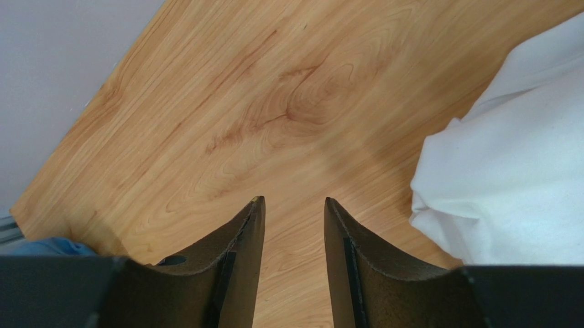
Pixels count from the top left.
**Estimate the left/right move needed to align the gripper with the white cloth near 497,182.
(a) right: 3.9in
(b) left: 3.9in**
a

